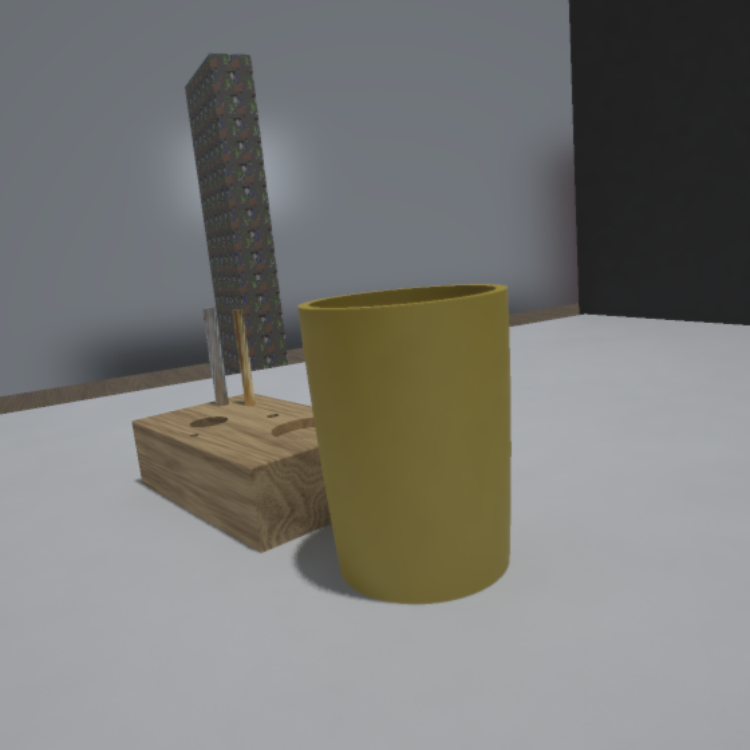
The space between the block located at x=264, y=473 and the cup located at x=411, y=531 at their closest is 0.02 m.
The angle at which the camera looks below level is 11°.
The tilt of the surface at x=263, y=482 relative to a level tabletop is 90°.
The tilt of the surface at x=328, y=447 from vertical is 3°.
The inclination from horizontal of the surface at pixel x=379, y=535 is 86°.
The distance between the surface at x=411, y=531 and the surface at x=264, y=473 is 0.07 m.
